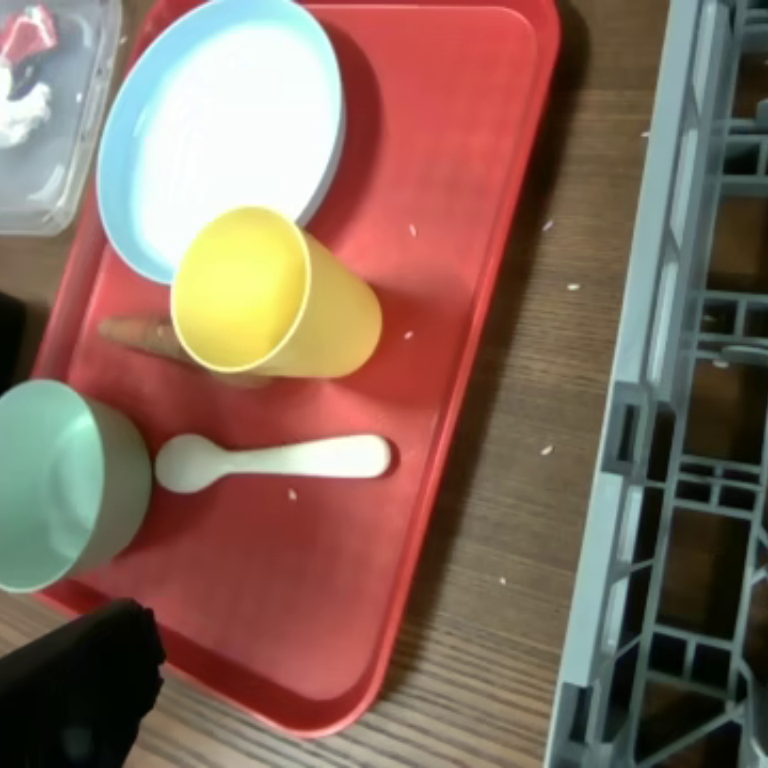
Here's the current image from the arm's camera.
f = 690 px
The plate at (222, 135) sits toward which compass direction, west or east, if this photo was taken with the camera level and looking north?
West.

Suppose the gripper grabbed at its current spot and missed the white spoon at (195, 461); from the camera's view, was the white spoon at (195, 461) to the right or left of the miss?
Left.

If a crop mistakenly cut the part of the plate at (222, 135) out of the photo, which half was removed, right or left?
Left.

